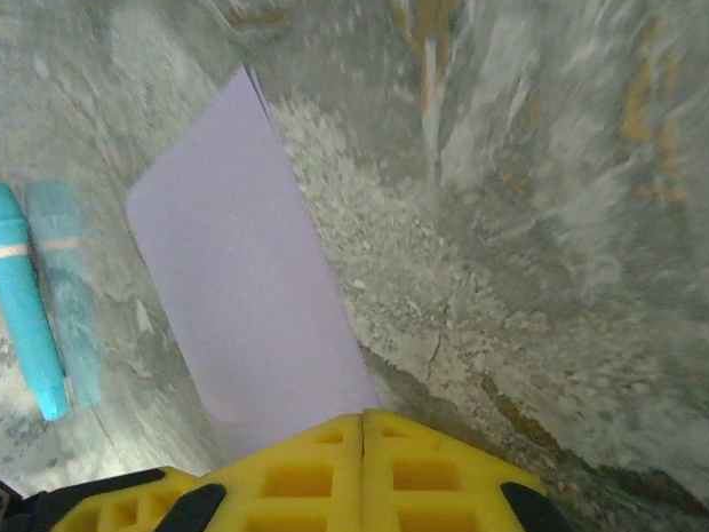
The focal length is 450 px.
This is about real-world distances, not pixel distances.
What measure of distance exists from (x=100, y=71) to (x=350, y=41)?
0.162m

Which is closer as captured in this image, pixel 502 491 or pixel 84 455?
pixel 502 491

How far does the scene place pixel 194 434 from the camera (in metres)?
0.197

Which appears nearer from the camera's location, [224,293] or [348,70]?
[348,70]

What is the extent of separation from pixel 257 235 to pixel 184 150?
4.8 centimetres

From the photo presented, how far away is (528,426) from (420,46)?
0.214ft

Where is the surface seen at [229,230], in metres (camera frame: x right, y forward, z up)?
(-0.038, 0.135, 0.011)

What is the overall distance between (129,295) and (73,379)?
0.857ft

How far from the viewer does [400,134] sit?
0.080 meters

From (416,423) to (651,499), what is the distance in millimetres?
37

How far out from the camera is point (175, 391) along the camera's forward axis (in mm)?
204

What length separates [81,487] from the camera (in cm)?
15.7

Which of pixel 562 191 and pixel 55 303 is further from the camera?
pixel 55 303

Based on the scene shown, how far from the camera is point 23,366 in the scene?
1.409ft

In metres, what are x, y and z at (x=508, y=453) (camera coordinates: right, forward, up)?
(0.027, 0.077, -0.033)

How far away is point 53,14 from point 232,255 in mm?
196

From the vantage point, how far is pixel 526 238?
0.219ft

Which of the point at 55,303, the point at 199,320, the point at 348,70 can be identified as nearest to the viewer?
the point at 348,70

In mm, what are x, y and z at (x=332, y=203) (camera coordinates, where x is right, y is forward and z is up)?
(-5, 98, 14)

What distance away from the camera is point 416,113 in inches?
3.02

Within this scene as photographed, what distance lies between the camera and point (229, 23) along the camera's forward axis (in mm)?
114

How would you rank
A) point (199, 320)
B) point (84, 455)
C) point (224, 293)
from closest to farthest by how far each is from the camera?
point (224, 293), point (199, 320), point (84, 455)

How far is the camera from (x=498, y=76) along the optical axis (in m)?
0.065
